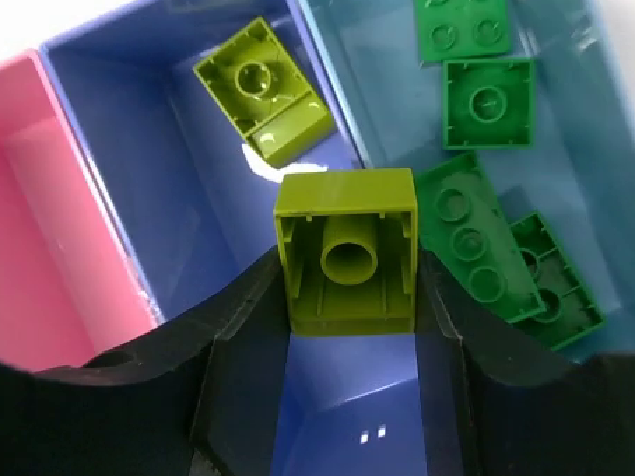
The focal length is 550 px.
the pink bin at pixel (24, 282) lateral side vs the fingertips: left
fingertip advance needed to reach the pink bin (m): 0.028
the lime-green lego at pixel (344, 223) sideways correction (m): 0.001 left
